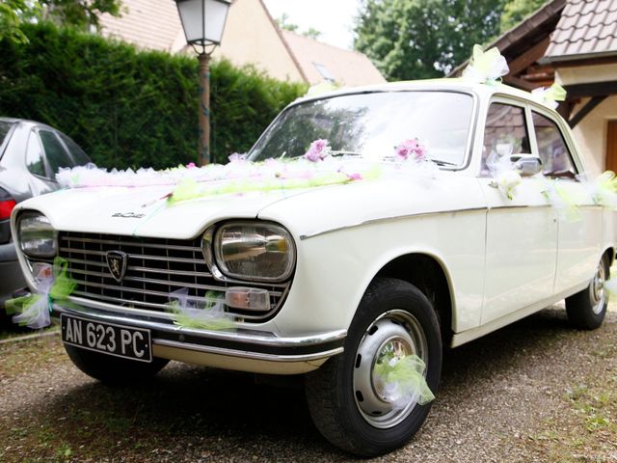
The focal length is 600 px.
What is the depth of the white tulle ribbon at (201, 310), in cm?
230.3
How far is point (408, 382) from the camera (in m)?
2.600
